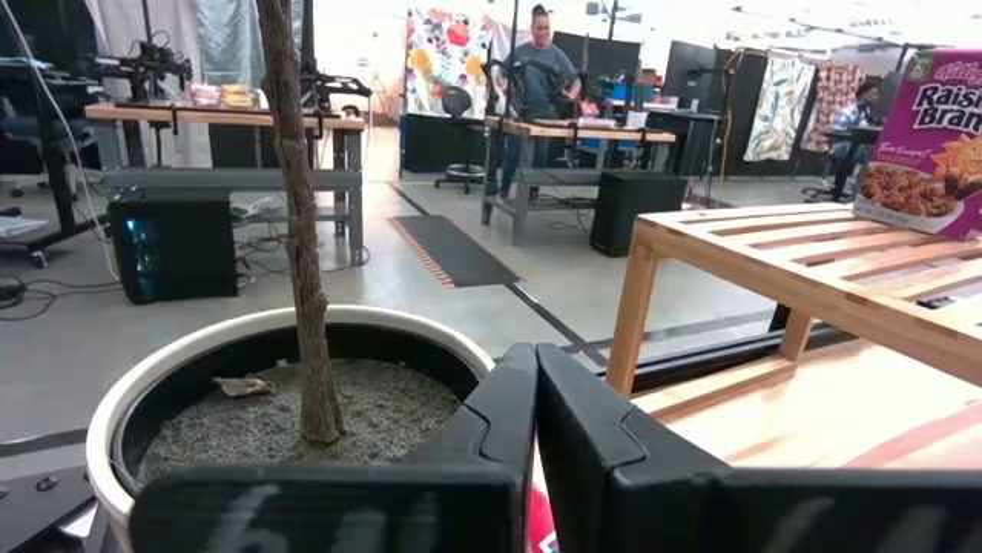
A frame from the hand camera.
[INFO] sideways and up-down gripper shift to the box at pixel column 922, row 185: right 0.279 m and up 0.003 m
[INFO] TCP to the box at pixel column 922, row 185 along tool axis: 0.239 m
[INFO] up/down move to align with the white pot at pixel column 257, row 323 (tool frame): down 0.071 m
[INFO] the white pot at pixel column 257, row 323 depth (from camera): 0.301 m
